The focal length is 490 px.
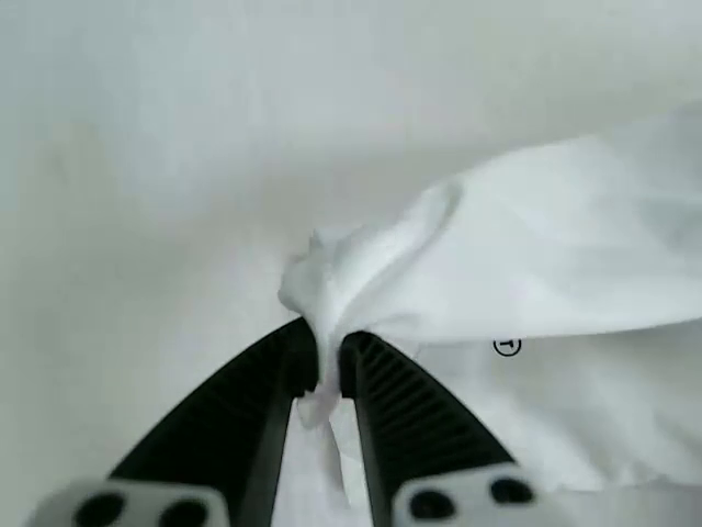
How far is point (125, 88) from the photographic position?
0.264 meters

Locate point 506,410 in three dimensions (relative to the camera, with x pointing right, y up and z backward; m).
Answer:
(0.066, -0.063, -0.211)

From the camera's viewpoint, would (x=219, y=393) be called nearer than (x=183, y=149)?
Yes

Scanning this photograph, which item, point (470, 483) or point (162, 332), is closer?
point (470, 483)

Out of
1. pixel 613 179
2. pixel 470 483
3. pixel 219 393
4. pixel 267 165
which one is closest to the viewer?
pixel 470 483

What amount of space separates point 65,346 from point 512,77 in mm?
263

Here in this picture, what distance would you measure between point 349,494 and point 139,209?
178 millimetres

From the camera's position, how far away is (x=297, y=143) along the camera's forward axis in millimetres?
246

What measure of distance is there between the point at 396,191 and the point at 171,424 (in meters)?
0.166

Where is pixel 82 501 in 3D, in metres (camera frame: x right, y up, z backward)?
(-0.039, -0.035, -0.072)

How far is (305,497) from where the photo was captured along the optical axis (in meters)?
0.240

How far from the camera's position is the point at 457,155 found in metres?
0.231

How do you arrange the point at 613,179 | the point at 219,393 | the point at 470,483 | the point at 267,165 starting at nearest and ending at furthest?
the point at 470,483 < the point at 219,393 < the point at 613,179 < the point at 267,165

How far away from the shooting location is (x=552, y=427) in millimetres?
209

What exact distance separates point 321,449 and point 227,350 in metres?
0.067

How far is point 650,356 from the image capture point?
20.5 centimetres

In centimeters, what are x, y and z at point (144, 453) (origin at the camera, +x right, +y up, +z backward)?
(-3.5, -3.3, -8.5)

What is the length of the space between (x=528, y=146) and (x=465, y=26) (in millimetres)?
64

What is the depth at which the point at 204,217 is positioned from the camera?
0.831ft

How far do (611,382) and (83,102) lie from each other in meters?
0.293

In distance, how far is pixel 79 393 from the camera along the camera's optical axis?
26.3cm

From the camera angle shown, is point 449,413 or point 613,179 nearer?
point 449,413

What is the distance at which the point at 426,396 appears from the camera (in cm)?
10.2
